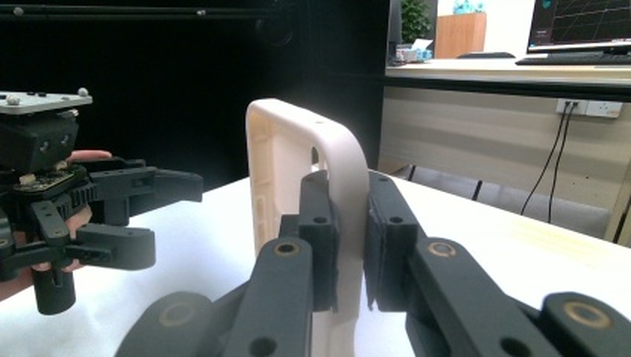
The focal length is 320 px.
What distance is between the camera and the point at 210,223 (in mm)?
450

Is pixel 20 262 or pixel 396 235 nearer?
pixel 396 235

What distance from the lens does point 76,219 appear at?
22.8cm

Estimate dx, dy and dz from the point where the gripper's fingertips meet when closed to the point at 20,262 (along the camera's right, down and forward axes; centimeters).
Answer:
(-15.7, 3.6, 4.9)

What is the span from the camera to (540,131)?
1.233 m

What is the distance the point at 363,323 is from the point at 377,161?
122.4 cm

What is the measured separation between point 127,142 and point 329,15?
38.16 inches

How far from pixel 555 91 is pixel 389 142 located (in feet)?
3.127

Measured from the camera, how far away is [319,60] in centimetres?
150.0

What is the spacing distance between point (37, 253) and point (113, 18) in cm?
117.9

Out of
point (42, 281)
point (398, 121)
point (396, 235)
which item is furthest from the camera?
point (398, 121)

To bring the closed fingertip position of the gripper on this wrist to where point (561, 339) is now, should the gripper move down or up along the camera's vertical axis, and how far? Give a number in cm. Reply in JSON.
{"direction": "down", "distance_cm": 1.9}

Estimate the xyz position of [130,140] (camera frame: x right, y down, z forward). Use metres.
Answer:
(-0.690, -0.139, 1.201)

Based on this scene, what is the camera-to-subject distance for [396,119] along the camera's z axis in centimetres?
171.7

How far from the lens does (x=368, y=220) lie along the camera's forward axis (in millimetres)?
91

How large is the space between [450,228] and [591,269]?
136mm

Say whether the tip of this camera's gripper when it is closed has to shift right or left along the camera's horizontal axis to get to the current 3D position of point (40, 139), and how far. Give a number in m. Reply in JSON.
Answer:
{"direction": "left", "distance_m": 0.184}

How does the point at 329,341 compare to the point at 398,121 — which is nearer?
the point at 329,341

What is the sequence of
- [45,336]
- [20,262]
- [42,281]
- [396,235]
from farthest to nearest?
[45,336], [42,281], [20,262], [396,235]

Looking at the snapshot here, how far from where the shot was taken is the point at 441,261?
2.59 inches

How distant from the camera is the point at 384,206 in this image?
84 mm

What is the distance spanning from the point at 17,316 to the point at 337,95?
1.338 m

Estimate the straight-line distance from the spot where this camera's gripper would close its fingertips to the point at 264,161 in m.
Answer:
0.096

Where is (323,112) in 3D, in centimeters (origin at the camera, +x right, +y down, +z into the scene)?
(4.2, -32.0, 158.3)

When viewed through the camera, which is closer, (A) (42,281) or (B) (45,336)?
(A) (42,281)

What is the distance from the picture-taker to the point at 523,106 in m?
1.253

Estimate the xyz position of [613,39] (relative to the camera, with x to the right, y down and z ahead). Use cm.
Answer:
(117.2, -54.3, 126.5)
